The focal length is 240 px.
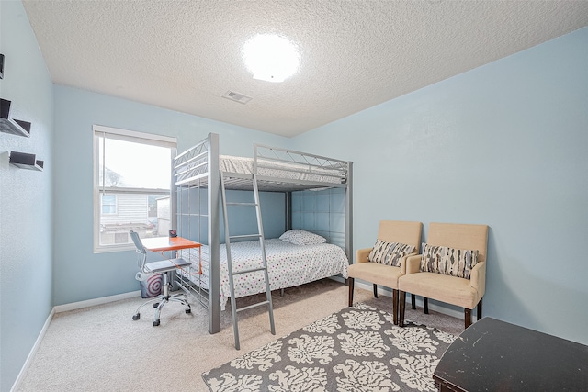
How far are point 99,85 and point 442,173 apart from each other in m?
4.24

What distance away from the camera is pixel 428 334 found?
232 cm

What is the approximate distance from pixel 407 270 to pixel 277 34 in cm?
259

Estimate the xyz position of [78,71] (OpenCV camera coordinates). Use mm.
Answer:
(-2315, -1342, 2619)

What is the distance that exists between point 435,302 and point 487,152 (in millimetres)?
1782

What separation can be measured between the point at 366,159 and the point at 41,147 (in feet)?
12.3

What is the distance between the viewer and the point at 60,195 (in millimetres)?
2902

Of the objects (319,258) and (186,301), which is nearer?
(186,301)

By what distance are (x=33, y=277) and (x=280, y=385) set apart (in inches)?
86.5

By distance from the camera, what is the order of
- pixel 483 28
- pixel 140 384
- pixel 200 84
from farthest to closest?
pixel 200 84, pixel 483 28, pixel 140 384

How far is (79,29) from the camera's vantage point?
6.63ft

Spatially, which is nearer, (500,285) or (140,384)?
(140,384)

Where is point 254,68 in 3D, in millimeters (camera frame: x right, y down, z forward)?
(-397, -1268, 2420)

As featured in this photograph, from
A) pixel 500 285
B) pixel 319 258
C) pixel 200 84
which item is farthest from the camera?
pixel 319 258

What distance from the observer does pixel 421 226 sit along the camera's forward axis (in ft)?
9.96

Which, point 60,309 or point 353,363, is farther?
point 60,309

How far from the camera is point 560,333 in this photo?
2.13 meters

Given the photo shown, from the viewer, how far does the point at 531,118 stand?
230cm

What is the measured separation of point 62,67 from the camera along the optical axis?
255cm

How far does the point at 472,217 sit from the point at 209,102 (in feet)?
11.7

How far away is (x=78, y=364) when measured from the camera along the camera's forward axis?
1.90m

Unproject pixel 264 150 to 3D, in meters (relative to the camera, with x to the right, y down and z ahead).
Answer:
(-0.61, -0.95, 5.02)

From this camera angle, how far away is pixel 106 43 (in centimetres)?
218
